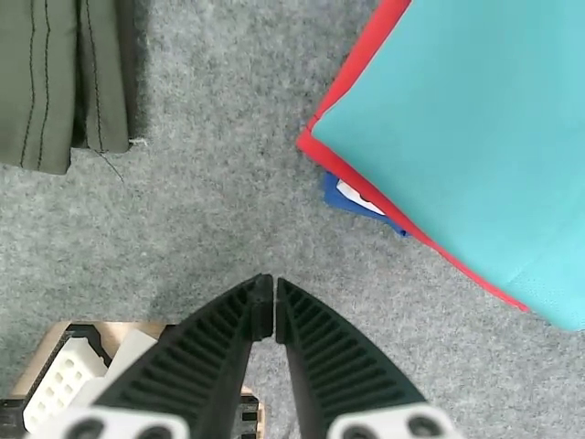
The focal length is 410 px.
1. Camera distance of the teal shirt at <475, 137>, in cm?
about 16.2 centimetres
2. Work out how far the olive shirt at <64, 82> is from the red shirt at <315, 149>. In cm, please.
about 12.9 centimetres
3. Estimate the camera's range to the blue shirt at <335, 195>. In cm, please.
about 21.4 centimetres
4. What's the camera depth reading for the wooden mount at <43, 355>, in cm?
about 24.3 centimetres
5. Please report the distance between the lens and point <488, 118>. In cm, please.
about 16.1 centimetres
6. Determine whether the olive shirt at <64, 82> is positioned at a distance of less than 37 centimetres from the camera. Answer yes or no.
yes
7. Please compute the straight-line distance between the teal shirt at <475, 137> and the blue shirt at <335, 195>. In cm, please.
about 7.5 centimetres
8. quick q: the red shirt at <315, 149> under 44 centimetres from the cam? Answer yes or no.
yes
